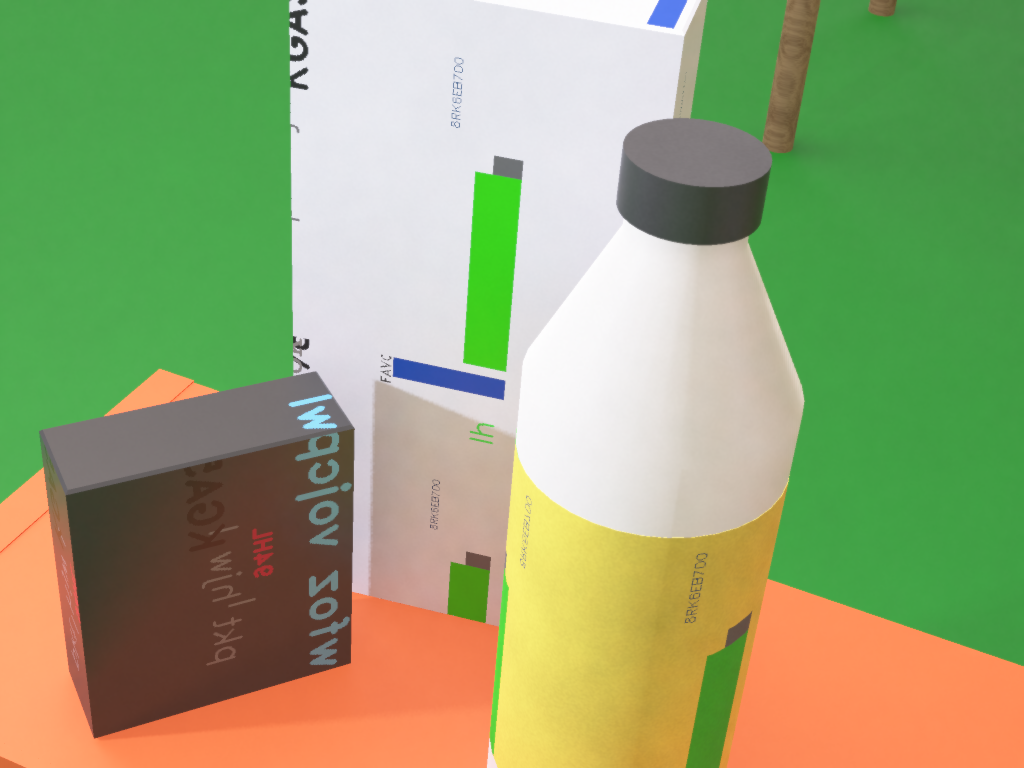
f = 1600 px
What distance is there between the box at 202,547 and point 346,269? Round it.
8 centimetres
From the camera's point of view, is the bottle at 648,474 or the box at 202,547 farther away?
the box
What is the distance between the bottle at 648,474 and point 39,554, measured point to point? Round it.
23 centimetres
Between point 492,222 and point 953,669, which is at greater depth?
point 953,669
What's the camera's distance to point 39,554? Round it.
48 centimetres
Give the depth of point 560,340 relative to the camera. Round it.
34 centimetres
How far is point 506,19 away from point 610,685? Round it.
15 centimetres
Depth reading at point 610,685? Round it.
37 centimetres
